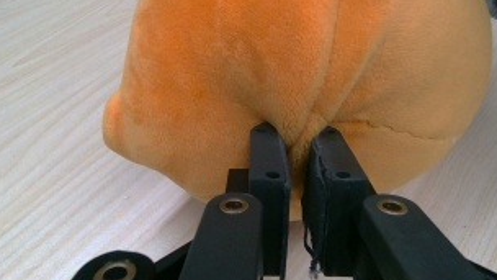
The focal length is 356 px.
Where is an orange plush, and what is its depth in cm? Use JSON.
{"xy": [299, 45], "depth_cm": 9.0}
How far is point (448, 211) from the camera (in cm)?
16.6
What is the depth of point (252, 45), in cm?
9.2
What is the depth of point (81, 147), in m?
0.19
